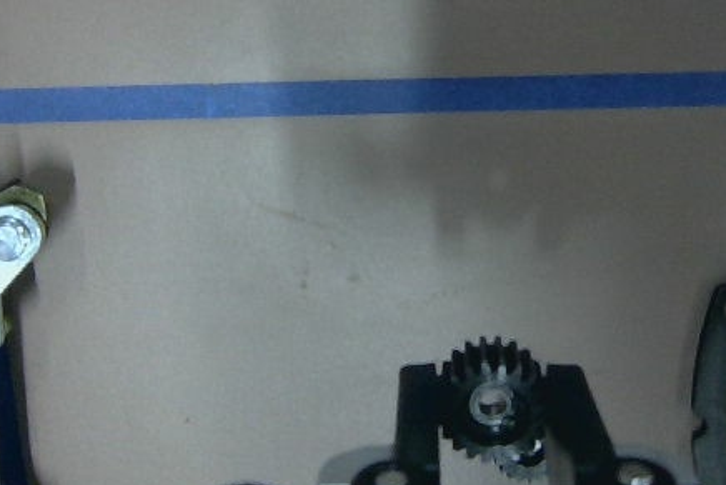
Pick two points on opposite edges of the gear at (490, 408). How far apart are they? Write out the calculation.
Actual size ≈ 1.7 cm
Opposite edges: (448, 408), (542, 408)
Size in the image = 542 − 448 = 94 px
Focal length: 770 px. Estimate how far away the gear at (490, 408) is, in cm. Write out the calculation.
Distance from the camera = focal length × actual size / size in the image = 770 × 1.7 / 94 = 13.9 cm
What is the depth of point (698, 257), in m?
0.231
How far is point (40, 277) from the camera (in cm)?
23.0
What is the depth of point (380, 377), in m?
0.237
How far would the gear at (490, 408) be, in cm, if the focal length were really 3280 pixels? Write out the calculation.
Distance from the camera = focal length × actual size / size in the image = 3280 × 1.7 / 94 = 59.3 cm
